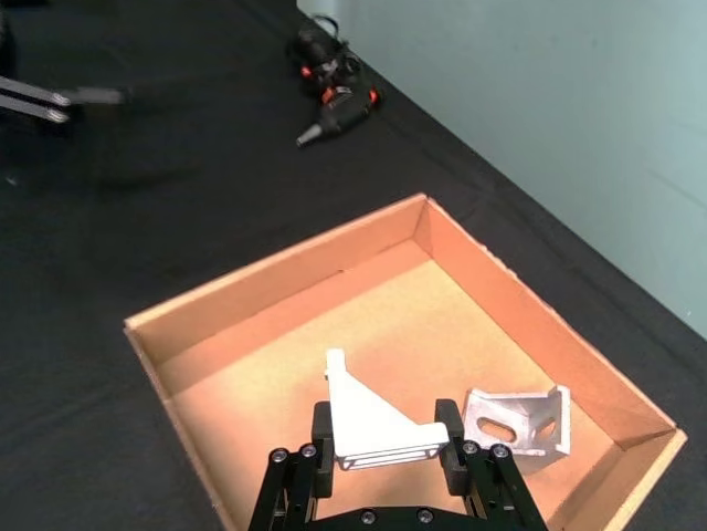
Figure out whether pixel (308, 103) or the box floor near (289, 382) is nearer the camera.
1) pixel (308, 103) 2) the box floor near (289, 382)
2
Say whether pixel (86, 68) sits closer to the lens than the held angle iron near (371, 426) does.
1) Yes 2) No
2
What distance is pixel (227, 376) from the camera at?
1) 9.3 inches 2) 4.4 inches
1
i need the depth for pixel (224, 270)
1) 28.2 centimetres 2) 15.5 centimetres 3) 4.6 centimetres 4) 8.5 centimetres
1
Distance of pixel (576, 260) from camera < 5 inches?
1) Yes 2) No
2
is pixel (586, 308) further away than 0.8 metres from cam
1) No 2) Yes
1
